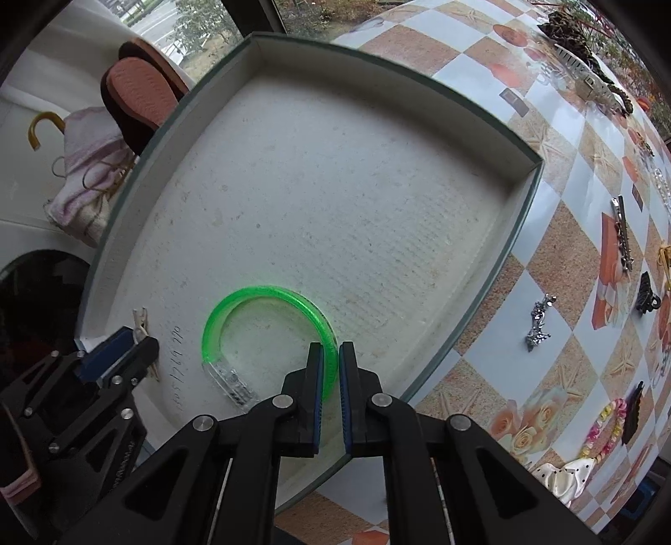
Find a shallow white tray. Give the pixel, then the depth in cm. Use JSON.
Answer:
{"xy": [520, 218], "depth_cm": 9.1}

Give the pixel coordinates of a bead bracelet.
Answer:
(604, 427)

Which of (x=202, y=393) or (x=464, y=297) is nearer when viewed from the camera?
(x=464, y=297)

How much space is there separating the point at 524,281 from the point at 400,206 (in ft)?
0.292

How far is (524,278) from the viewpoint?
0.123 metres

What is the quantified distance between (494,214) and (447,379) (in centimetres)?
9.8

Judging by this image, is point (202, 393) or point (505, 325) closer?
point (505, 325)

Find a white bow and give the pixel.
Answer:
(565, 473)

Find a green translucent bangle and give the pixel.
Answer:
[268, 330]

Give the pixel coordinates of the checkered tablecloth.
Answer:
[565,293]

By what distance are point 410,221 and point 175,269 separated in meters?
0.152

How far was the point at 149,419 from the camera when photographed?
0.157 meters

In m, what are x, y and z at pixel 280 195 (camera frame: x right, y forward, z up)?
(-0.028, 0.141, 0.052)

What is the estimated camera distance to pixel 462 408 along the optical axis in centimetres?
12.7

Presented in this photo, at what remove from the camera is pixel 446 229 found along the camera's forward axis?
5.00 inches

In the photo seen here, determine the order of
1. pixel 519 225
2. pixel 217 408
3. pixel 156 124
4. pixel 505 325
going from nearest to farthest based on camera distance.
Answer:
1. pixel 519 225
2. pixel 505 325
3. pixel 217 408
4. pixel 156 124

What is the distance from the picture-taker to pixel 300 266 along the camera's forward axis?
0.452 ft

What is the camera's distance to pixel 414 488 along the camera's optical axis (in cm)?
3.9

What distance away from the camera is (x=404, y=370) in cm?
12.3

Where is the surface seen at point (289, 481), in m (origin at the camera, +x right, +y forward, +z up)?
(-0.027, 0.137, -0.133)

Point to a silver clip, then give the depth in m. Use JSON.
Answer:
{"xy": [538, 323], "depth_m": 0.120}

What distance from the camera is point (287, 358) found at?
0.138m

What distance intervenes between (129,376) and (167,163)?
0.149 m
